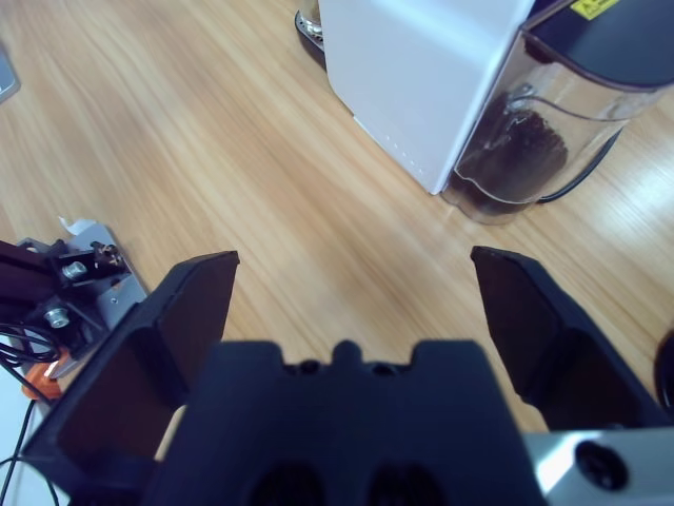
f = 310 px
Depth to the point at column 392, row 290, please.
around 0.282m
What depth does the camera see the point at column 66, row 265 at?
around 0.264m
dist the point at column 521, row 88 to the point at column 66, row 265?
around 0.360m
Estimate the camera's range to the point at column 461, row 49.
around 0.172m
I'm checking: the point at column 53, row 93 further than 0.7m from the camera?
no
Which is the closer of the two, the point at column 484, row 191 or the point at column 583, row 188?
the point at column 484, row 191
